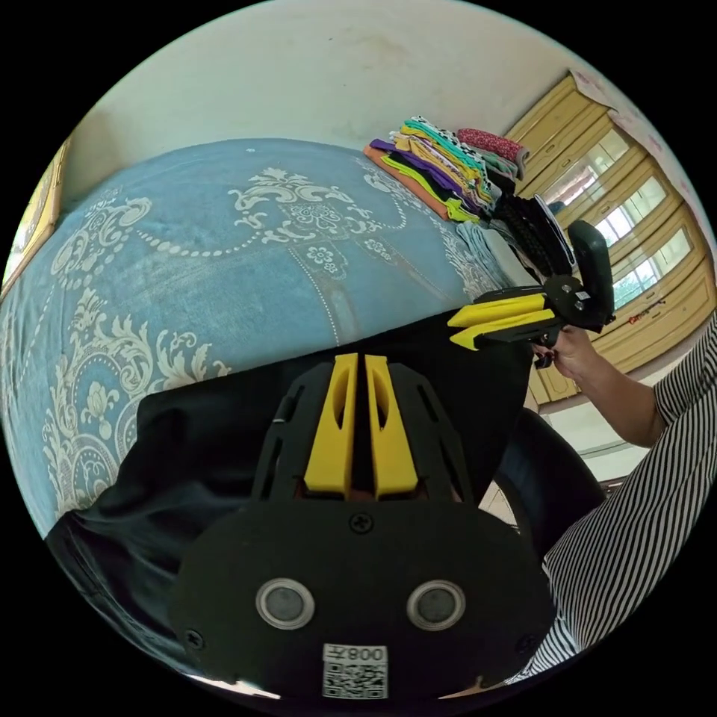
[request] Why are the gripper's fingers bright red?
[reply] The gripper's fingers are actually yellow, not red.
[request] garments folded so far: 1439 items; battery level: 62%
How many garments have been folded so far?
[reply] 1439 items
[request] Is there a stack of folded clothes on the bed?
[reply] Yes, a colorful stack of folded clothes is on the bed.
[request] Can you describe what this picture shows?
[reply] A fisheye view shows two black grippers with yellow fingers near a dark garment on a blue patterned bedspread, with folded clothes, a wooden cabinet and a person in a striped top nearby.
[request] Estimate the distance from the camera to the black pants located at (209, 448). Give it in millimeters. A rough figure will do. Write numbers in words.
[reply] One hundred eighty-six millimetres
